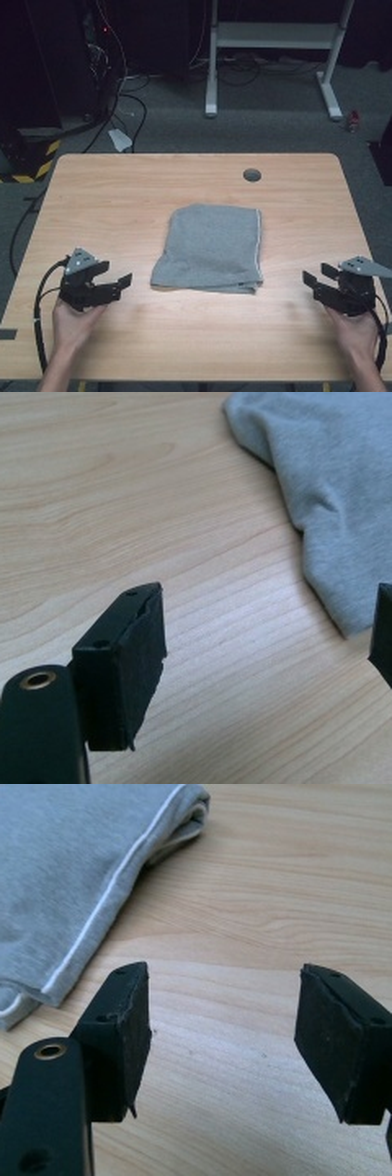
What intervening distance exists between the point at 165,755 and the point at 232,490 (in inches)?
6.19

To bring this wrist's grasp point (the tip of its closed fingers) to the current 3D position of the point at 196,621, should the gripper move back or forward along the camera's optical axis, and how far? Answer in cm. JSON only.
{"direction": "forward", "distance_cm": 5.7}

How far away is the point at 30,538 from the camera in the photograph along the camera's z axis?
192 millimetres

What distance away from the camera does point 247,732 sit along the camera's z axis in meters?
0.141

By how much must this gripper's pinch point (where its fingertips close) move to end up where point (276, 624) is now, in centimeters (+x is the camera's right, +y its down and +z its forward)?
(1.8, 1.0, 5.8)

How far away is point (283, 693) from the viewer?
15.0 centimetres

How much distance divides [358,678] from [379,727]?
2.2 cm

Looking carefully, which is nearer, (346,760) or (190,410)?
(346,760)

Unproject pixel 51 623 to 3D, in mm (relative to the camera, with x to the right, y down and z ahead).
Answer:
(-64, 16, 165)

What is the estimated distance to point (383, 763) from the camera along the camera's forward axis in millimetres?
135

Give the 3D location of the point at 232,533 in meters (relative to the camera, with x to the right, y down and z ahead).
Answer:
(0.022, -0.031, 0.203)

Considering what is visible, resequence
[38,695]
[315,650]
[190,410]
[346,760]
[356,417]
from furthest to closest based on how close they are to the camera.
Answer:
[190,410], [356,417], [315,650], [346,760], [38,695]

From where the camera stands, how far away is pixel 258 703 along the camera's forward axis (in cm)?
14.8

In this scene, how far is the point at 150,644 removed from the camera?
0.088 m

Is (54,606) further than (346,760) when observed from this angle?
Yes

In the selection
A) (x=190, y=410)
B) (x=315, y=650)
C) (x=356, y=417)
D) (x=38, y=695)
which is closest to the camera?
(x=38, y=695)

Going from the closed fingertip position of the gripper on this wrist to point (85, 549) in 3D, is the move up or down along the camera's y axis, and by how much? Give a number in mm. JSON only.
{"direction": "up", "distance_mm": 27}

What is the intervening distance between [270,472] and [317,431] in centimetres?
4.1

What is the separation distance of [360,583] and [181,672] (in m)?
0.097

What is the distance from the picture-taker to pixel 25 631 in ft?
0.533

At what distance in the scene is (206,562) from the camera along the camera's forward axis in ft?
0.621

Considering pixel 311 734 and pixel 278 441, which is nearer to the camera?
pixel 311 734

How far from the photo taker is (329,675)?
156 mm

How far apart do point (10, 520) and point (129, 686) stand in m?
0.160

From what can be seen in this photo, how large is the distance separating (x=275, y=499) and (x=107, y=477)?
10.5 centimetres

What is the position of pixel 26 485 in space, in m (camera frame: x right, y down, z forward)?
(-0.096, -0.059, 0.215)

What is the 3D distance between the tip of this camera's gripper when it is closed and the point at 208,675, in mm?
55
